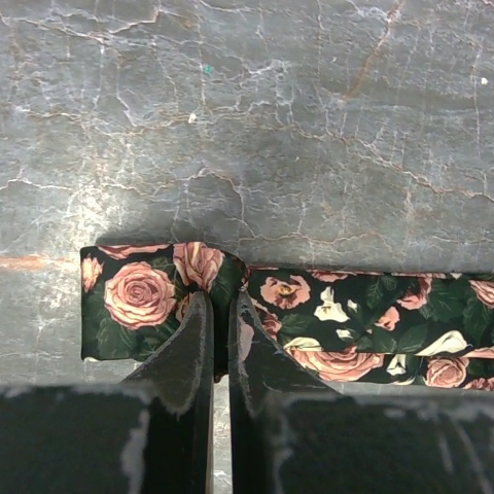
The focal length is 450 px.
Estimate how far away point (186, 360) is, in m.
0.089
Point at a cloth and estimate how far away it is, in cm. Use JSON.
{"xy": [445, 329], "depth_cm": 17.7}
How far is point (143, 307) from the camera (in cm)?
15.7
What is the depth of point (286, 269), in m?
0.174
